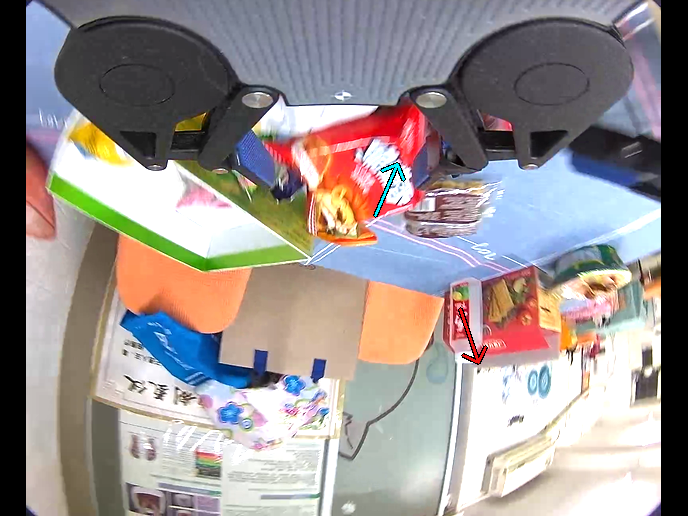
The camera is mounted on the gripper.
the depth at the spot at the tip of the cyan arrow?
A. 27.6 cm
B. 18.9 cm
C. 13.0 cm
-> B.
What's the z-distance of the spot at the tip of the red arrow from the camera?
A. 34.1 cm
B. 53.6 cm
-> B.
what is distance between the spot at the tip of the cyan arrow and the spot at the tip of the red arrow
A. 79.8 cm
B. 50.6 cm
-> B.
